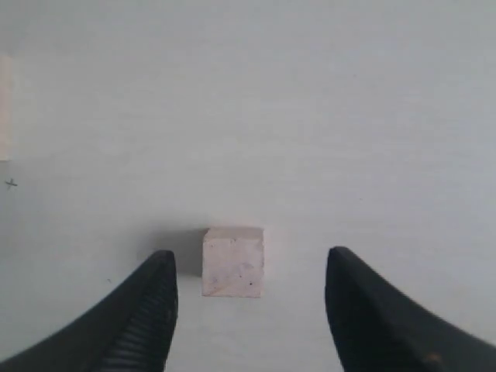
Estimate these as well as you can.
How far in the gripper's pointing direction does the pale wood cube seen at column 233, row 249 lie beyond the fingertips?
11.1 cm
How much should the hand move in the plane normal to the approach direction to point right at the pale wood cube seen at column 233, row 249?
0.9 cm to the left / 5.9 cm down
